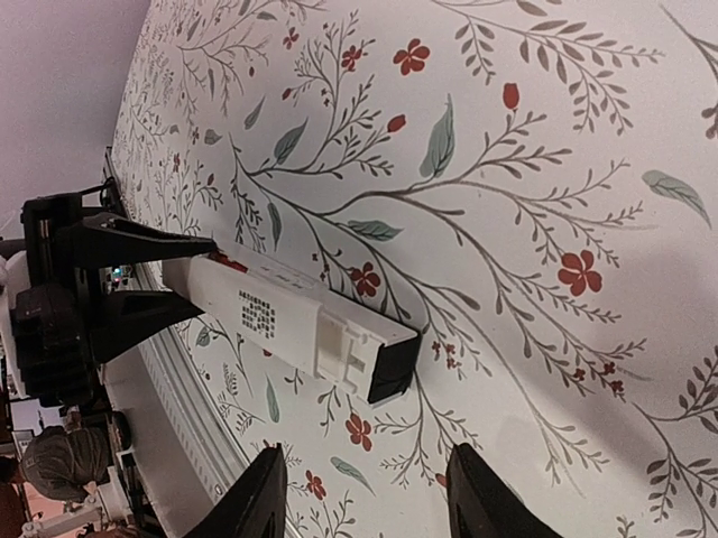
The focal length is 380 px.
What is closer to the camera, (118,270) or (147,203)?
(147,203)

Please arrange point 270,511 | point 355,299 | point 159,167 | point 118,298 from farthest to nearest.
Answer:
point 159,167 → point 118,298 → point 355,299 → point 270,511

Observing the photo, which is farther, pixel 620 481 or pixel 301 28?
pixel 301 28

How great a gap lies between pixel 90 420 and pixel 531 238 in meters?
3.492

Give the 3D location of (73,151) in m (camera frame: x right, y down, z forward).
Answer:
(-0.522, -0.210, 0.540)

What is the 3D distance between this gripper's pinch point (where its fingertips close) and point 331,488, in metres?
0.122

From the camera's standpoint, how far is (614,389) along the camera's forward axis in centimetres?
9.6

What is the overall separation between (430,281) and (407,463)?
8.2 centimetres

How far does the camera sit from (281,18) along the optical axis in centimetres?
19.9

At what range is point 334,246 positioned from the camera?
0.175 m

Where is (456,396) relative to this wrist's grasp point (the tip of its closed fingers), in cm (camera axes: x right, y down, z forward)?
(3.5, -0.4, 4.3)

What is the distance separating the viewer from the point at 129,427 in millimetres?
582

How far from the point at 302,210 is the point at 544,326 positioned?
12.7 centimetres

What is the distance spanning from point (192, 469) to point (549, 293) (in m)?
0.391

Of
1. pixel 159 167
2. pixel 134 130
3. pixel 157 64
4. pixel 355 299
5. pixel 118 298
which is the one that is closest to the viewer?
pixel 355 299

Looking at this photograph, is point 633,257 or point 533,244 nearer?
point 633,257

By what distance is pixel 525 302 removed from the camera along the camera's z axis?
0.383 feet

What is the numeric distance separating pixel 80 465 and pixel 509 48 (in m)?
2.875

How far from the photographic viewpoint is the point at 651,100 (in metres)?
0.082

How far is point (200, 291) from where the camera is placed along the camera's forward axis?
18.8 centimetres

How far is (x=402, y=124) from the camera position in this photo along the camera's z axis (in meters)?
0.145

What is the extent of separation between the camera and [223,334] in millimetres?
259

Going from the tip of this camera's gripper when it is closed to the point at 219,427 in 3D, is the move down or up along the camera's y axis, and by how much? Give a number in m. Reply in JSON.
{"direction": "down", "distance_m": 0.079}

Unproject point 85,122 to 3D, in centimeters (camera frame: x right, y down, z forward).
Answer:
(-48.6, -25.5, 52.4)

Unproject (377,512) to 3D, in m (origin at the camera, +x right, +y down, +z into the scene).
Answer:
(0.008, 0.125, 0.167)

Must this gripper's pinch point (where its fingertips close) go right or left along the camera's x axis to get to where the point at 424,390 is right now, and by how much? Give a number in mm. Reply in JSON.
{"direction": "right", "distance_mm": 24}

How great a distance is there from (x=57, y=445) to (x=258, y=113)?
2.849 meters
